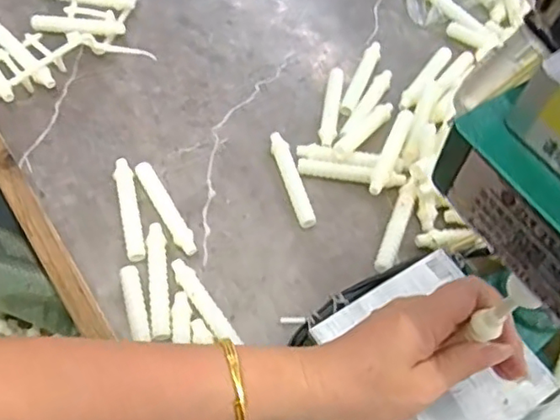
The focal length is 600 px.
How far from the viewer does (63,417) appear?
29.3 cm

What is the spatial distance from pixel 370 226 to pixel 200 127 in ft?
0.59

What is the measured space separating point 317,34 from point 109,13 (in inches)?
8.26

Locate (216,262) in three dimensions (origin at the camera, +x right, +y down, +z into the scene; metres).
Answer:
(-0.051, 0.042, 0.475)

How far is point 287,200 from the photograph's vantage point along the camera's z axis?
1.684ft

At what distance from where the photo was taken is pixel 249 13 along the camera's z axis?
0.63 meters

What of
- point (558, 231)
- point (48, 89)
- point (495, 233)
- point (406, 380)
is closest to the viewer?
point (558, 231)

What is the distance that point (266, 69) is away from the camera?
59.2cm

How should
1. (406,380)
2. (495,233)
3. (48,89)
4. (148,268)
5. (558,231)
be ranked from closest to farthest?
(558,231)
(495,233)
(406,380)
(148,268)
(48,89)

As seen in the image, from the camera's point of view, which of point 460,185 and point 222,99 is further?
point 222,99

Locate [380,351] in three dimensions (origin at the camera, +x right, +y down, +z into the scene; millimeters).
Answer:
(54, 77, 323)

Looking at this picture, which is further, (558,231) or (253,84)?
(253,84)

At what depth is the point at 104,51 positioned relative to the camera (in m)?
0.57

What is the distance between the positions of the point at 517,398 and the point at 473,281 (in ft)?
0.36

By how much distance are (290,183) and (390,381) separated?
8.90 inches

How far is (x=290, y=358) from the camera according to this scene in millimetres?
338

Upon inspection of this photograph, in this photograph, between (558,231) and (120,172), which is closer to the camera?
(558,231)

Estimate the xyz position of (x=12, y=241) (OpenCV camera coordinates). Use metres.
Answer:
(-0.313, 0.037, 0.690)

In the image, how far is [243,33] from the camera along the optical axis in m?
0.62

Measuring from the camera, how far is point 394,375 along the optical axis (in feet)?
1.05

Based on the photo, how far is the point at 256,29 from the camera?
61.9 cm

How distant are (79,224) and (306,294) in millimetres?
193

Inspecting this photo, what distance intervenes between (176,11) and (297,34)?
0.13 metres
